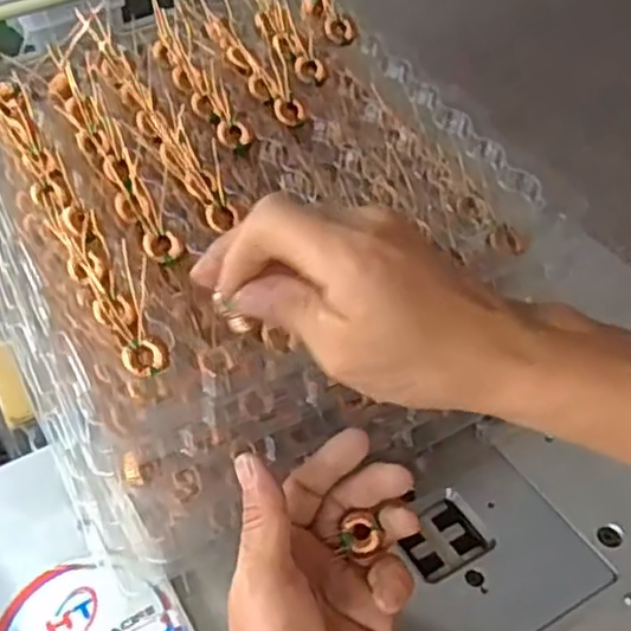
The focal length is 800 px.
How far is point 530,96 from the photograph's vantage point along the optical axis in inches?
86.81

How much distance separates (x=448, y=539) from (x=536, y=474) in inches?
2.66

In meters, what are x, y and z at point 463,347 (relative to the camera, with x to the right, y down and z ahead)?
(0.057, 0.012, 0.314)

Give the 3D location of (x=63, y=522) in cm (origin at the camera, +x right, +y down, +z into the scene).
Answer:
(-14.7, 12.1, 46.3)

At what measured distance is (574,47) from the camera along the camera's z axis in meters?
2.136

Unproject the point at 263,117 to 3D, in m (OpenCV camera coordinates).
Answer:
(-0.032, -0.121, 0.492)

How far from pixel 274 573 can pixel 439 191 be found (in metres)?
0.237

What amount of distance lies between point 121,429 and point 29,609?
0.120 metres

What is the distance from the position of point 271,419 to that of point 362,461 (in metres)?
0.061

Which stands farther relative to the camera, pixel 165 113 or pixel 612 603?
pixel 165 113

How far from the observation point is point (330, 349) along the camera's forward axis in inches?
12.52

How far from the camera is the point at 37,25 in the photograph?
6.392 ft

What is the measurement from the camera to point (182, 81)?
0.507 metres

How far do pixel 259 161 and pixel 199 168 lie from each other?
4.3cm

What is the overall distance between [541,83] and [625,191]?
0.593m

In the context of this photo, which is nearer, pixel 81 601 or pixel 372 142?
pixel 81 601

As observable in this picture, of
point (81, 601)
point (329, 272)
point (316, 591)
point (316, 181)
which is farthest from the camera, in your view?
point (316, 181)

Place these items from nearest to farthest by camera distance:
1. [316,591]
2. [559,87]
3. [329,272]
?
[329,272]
[316,591]
[559,87]

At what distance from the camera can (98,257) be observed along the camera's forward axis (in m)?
0.410

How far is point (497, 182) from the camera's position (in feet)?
1.542

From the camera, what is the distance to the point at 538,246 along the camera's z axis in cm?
46.1

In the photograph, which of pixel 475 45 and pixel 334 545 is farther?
pixel 475 45

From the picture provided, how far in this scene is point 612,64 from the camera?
2048mm
